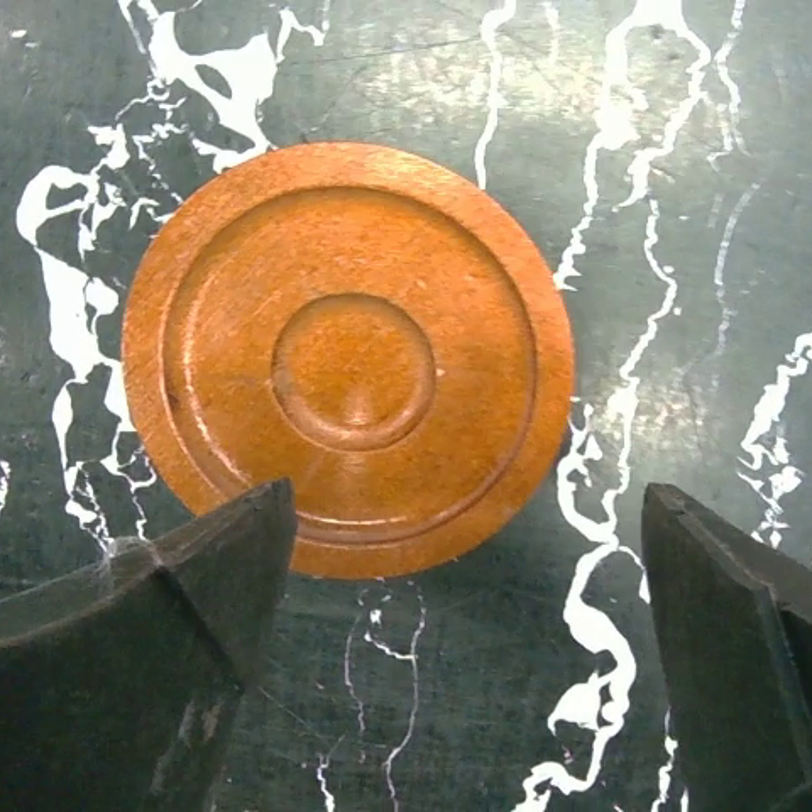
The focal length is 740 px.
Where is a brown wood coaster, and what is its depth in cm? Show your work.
Pixel: (347, 351)
Edge pixels: (152, 243), (549, 471)
Size in pixels = sqrt((549 - 152)^2 + (471 - 243)^2) = 458 px
Real size: about 10.9 cm
Depth = focal length * real size / size in pixels = 740 * 10.9 / 458 = 17.6 cm
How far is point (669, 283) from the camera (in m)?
0.189
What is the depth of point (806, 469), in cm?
20.7
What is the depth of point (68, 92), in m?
0.167
